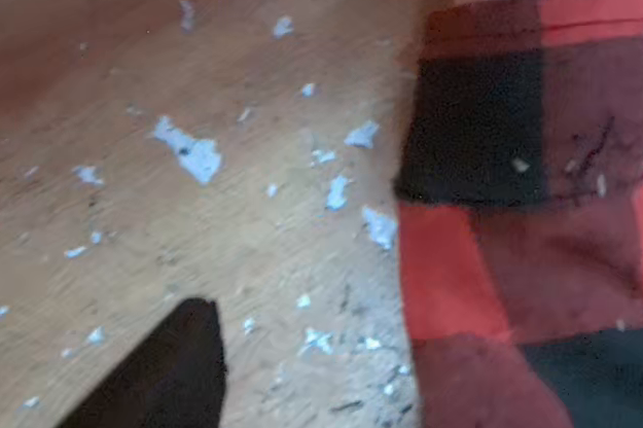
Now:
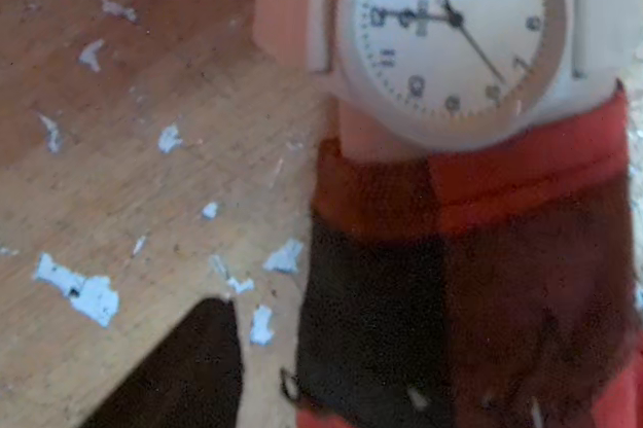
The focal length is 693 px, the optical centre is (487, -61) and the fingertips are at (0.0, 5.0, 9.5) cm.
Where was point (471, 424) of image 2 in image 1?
[555, 186]
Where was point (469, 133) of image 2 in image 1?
out of view
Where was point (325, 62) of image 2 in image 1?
out of view
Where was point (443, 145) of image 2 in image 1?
out of view
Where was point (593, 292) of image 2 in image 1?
[640, 106]
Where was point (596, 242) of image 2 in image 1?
out of view
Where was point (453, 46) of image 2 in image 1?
out of view
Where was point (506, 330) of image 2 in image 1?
[584, 120]
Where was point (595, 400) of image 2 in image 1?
[635, 190]
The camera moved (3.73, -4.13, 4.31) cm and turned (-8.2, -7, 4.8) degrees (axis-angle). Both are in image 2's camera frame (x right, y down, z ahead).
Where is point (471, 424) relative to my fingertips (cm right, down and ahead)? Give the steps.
Same point in image 1: (555, 186)
Lens distortion: small
Without the rotation = (555, 186) rotated by (8.2, 7, -4.8) degrees = (654, 73)
Disparity in y = 73 - 424 = -351 px
Pixels from centre = 73 - (-61) = 134 px
Depth = (focal length × move down - pixels from centre × move ahead) / disparity = (693 × (-4.13) - 134 × 4.31) / (-351) = (-2862.09 - 577.54) / (-351) = -3439.63 / (-351) = 9.8 cm
Right of the camera ≈ -0.2 cm
Down from the camera ≈ 6.4 cm
Offset = (right, down, depth) - fingertips = (-0.2, 6.4, 9.8) - (0.0, 5.0, 9.5) = (-0.2, 1.4, 0.3) cm
Between the fingers? maybe
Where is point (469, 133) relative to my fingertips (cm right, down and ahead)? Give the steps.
Same point in image 1: out of view, so can't triangulate
Depth ≈ 9.8 cm
Right of the camera = (x - centre x) × depth / focal length = (469 - 487) × 9.8 / 693 = -0.3 cm
Down from the camera = (y - centre y) × depth / focal length = (133 - (-61)) × 9.8 / 693 = 2.7 cm
Offset = (right, down, depth) - fingertips = (-0.3, 2.7, 9.8) - (0.0, 5.0, 9.5) = (-0.3, -2.3, 0.3) cm
Between the fingers? no
